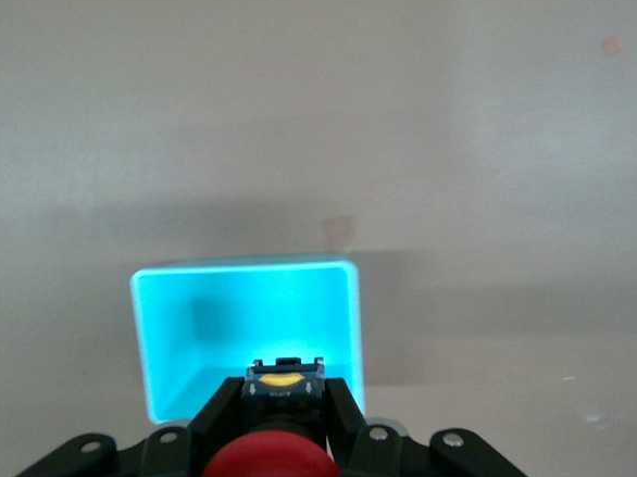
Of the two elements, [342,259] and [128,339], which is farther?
[128,339]

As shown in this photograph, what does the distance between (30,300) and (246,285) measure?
0.636 ft

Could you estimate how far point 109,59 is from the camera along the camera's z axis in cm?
32.5

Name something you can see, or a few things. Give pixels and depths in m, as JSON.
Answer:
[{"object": "cyan box", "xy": [246, 333], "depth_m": 0.350}]

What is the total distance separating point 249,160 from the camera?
0.327 m

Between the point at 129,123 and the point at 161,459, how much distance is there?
0.294m

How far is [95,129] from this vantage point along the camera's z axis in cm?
33.4

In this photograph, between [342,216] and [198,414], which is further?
[342,216]

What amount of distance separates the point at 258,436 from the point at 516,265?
0.270 metres

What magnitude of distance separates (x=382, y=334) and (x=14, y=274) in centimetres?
31.9

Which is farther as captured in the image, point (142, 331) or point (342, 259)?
point (342, 259)

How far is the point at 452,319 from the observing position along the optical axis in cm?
33.2

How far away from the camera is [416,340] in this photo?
0.337 metres

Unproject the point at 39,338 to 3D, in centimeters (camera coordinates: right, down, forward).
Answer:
(-24.7, 8.9, 36.6)

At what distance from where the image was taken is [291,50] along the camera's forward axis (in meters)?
0.312

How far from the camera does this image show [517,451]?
343mm

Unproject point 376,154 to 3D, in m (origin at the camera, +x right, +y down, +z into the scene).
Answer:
(0.044, -0.063, 0.319)

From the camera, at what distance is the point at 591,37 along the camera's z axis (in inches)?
11.59
